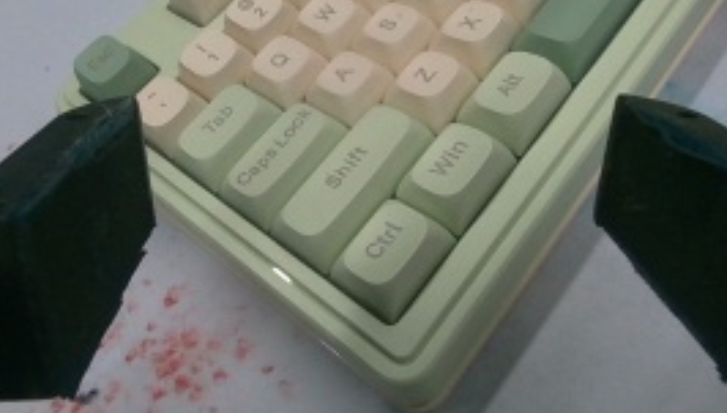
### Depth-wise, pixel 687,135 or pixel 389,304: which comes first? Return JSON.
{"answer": "pixel 687,135"}

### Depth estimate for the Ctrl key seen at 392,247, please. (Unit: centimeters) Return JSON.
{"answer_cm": 12.3}

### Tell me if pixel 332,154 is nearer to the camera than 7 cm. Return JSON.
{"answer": false}

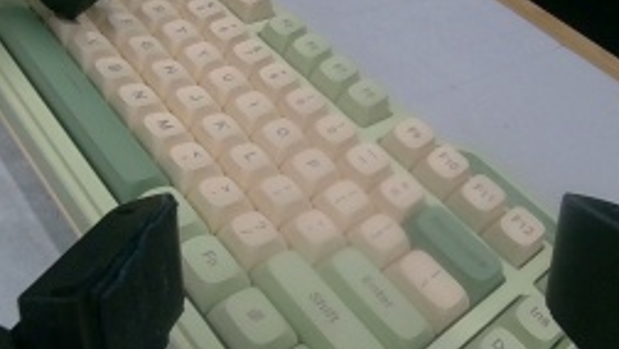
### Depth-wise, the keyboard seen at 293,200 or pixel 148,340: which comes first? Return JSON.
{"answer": "pixel 148,340"}

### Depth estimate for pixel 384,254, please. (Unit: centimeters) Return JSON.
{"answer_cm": 17.8}

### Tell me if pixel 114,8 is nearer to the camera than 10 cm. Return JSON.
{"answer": false}

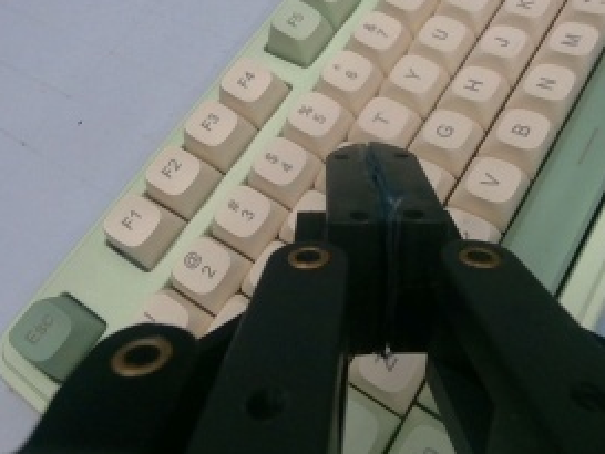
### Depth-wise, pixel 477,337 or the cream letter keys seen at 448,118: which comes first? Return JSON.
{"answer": "pixel 477,337"}

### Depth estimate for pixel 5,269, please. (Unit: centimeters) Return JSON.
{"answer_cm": 20.0}

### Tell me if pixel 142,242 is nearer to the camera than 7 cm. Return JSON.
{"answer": false}

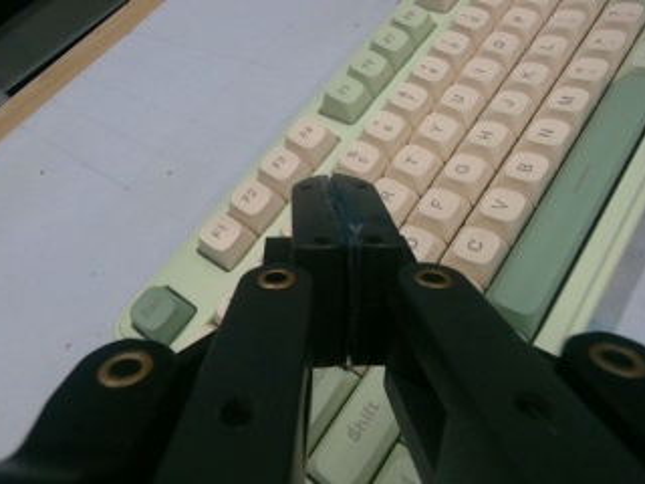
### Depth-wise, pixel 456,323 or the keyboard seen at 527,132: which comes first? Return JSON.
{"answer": "pixel 456,323"}

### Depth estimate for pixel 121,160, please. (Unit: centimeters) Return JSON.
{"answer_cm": 27.3}

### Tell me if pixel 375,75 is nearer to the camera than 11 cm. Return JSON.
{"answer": false}

